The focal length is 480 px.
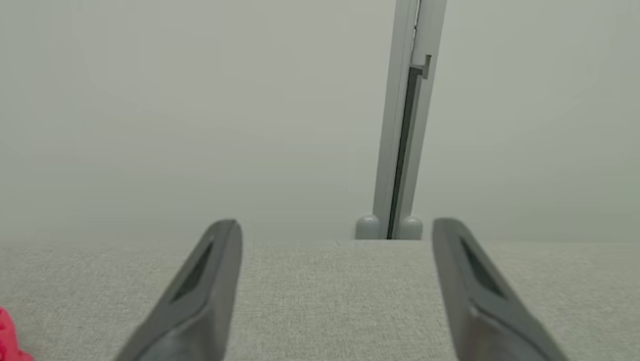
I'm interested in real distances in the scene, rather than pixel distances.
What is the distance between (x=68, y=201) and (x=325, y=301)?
0.538 meters

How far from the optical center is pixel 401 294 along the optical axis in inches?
14.22

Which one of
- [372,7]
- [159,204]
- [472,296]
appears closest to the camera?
[472,296]

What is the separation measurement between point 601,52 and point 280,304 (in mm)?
635

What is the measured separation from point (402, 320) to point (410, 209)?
466 mm

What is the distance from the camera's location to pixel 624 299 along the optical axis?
0.370m

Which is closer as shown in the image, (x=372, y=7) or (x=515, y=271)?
(x=515, y=271)

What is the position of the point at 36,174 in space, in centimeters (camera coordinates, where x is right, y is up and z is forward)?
(-40.6, 0.8, 71.1)

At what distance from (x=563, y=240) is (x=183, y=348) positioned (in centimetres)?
87.4

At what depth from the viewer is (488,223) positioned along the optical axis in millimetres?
801

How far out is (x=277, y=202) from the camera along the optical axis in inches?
29.87

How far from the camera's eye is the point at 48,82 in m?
0.664

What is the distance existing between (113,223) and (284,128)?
0.301 meters

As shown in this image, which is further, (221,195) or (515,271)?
(221,195)

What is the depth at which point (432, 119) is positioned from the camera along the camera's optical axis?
72.6 cm

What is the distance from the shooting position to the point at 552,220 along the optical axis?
2.639ft

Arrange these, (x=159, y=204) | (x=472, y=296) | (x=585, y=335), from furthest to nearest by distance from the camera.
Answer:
(x=159, y=204), (x=585, y=335), (x=472, y=296)

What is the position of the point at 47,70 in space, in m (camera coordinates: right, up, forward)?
(-0.359, 0.145, 0.657)

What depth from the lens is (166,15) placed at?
2.113ft

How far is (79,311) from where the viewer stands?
33.0 centimetres

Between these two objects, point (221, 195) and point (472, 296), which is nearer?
point (472, 296)

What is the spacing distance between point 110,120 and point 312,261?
422mm

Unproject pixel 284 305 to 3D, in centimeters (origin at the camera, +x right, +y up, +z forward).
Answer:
(-2.5, -8.9, 34.2)
